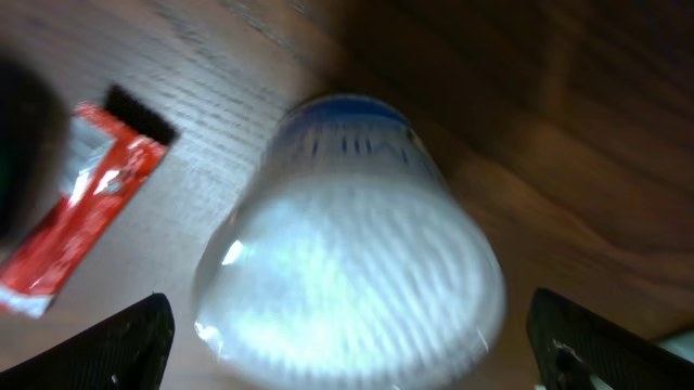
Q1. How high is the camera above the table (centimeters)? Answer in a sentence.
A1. The camera is at 14.6 cm.

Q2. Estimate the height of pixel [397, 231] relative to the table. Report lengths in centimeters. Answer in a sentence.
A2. Its height is 8.7 cm.

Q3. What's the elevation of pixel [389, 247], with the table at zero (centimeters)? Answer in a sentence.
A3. It's 8.8 cm up.

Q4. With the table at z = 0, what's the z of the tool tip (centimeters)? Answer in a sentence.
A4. The drop is 8.2 cm.

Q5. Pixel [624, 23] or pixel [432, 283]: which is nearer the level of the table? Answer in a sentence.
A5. It's pixel [624, 23].

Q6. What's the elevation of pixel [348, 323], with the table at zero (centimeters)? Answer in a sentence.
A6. It's 9.3 cm up.

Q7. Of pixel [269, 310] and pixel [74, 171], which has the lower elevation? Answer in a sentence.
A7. Pixel [74, 171] is lower.

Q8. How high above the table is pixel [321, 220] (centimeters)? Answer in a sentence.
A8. Its height is 8.7 cm.

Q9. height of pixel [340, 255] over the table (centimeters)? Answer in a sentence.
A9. Its height is 8.9 cm.

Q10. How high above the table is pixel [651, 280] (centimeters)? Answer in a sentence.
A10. It's 0.0 cm up.

